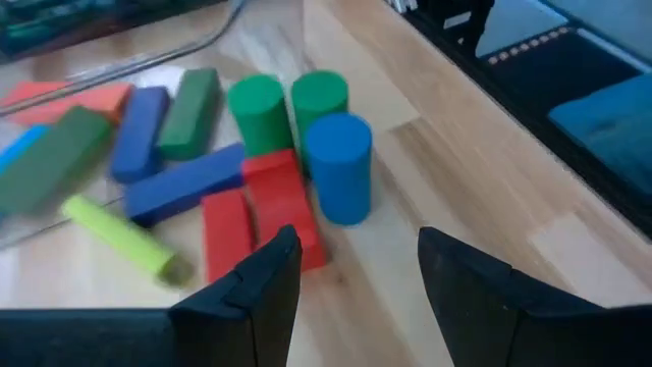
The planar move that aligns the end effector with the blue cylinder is 0.6 cm left and 1.7 cm up.
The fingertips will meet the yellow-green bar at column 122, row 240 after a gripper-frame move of 11.4 cm left, 2.6 cm down and 4.8 cm forward.
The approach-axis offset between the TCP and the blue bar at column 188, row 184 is 8.5 cm.
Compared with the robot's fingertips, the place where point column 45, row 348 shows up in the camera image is lower.
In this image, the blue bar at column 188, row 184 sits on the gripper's left.
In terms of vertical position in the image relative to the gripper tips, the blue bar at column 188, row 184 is further up.
